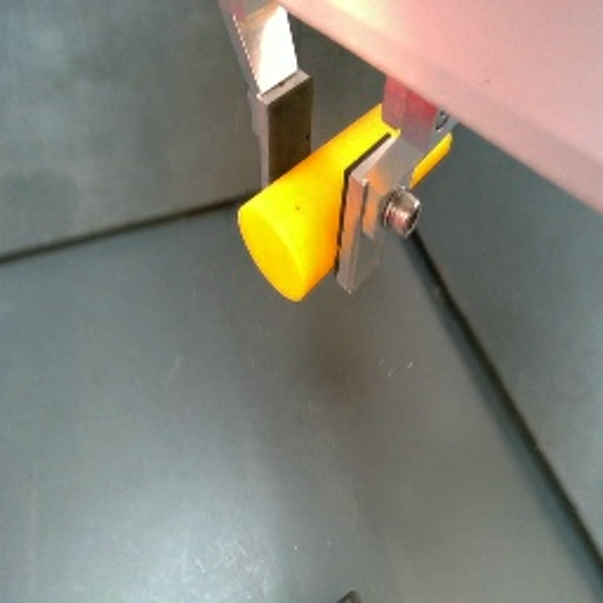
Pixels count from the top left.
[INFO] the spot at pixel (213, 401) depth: 207 millimeters
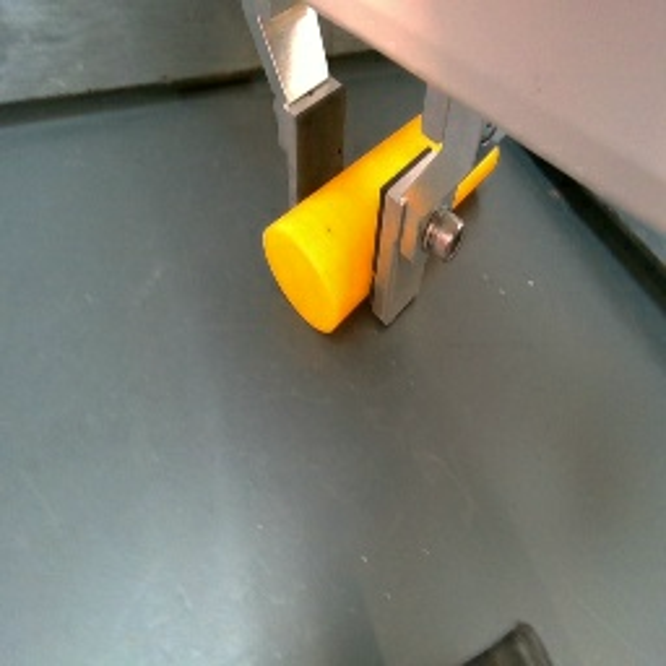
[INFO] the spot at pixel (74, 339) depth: 129 millimeters
